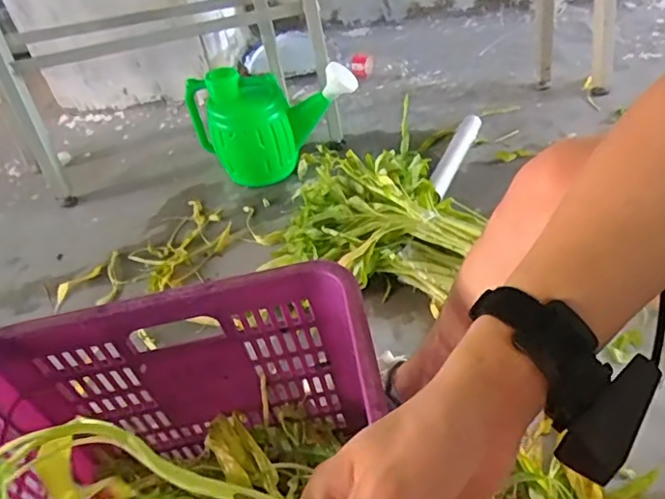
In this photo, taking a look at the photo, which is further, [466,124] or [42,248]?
[466,124]

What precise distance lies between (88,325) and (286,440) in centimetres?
30.5

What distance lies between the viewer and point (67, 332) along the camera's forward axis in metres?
0.589

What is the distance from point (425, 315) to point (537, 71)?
818mm

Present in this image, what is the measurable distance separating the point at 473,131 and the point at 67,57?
914 millimetres

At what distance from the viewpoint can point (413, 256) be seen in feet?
3.212

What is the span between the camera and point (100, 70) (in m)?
1.452

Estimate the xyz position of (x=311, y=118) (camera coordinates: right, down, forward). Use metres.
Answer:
(-0.047, -0.303, 1.305)

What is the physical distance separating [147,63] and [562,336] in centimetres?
146.2

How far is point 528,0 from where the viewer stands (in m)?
1.794

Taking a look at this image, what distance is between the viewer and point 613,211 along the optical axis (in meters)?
0.310

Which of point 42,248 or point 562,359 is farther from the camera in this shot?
point 42,248

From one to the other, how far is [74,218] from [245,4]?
0.647 metres

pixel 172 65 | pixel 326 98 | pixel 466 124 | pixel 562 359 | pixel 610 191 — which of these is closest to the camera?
pixel 562 359

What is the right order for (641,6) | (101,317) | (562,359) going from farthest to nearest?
(641,6) > (101,317) > (562,359)

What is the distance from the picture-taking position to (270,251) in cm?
117.7

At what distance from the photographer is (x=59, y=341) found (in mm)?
597

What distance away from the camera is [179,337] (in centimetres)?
64.4

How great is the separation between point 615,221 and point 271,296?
1.249ft

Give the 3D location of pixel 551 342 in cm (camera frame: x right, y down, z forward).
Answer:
(11.4, 4.9, 28.8)

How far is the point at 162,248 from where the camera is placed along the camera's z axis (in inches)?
47.33

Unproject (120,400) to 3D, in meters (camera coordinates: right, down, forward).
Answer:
(-0.262, 0.187, 0.706)

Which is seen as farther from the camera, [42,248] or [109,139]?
[109,139]
